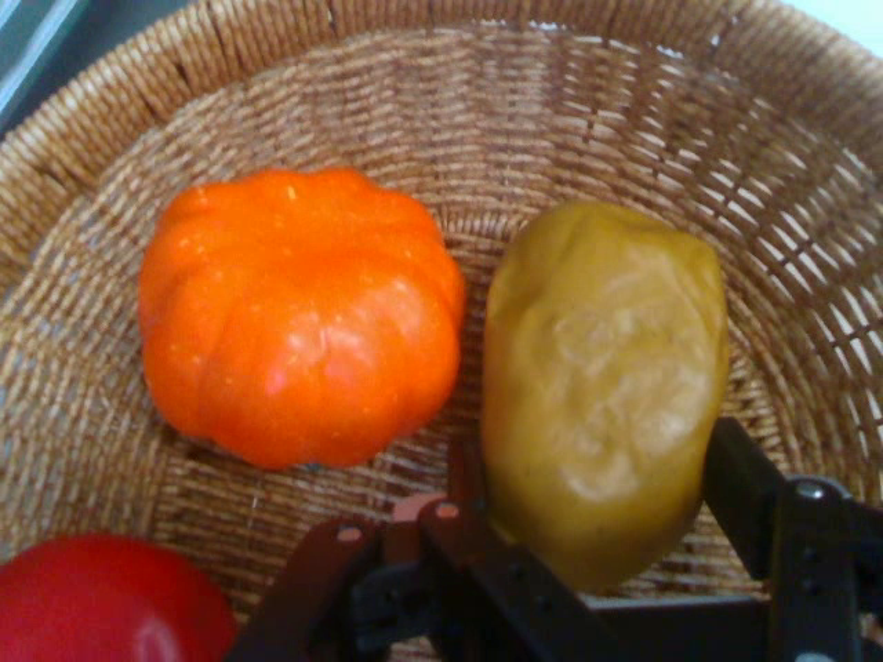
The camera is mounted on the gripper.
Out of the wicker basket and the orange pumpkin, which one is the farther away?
The wicker basket.
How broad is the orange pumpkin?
7.3 cm.
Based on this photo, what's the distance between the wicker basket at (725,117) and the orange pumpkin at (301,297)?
11.7 cm.
